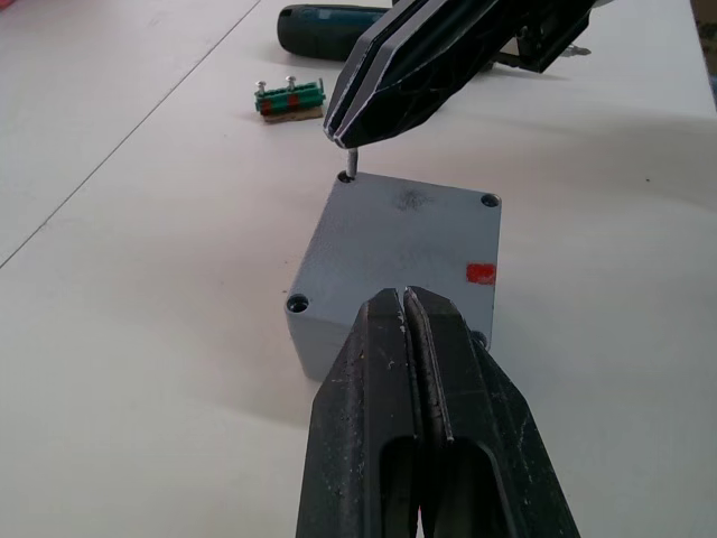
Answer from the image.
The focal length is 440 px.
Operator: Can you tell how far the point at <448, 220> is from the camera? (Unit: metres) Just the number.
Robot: 0.176
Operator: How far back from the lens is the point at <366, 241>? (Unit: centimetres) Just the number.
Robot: 17.1
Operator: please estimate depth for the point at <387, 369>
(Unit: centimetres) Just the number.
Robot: 6.6
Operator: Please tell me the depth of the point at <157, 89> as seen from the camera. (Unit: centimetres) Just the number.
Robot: 34.4
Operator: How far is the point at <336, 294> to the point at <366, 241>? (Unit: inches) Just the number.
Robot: 1.0
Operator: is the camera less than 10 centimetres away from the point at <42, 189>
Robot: no
